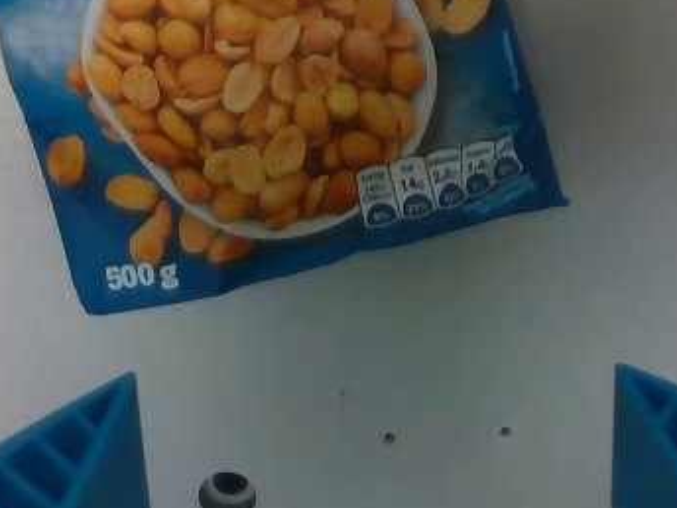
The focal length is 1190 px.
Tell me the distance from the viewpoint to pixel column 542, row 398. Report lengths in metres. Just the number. 0.433
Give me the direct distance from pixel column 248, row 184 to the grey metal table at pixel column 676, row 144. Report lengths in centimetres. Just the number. 14.1
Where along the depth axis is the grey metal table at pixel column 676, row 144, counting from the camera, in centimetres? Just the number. 39.2
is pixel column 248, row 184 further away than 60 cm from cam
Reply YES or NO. NO
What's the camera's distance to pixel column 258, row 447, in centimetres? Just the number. 44.3
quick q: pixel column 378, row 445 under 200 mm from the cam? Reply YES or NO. NO
